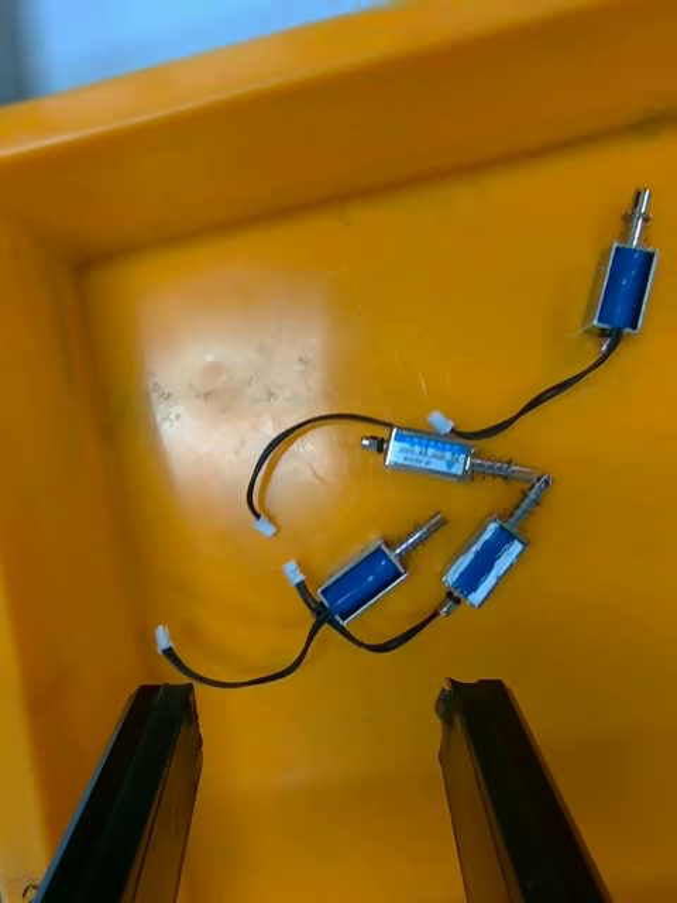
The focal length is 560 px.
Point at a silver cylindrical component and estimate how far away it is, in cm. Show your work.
Position in the image: (422, 534)
Opposite edges: (395, 556), (444, 516)
Span in pixels = √((444 − 395)² + (556 − 516)²) = 63 px
Actual span ≈ 2.3 cm
Depth = focal length × actual span ÷ span in pixels = 560 × 2.3 ÷ 63 = 20.4 cm
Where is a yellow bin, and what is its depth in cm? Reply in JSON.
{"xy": [162, 280], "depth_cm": 21.8}
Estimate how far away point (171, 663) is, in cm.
21.3
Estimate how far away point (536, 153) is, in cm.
20.4
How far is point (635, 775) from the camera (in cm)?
19.6
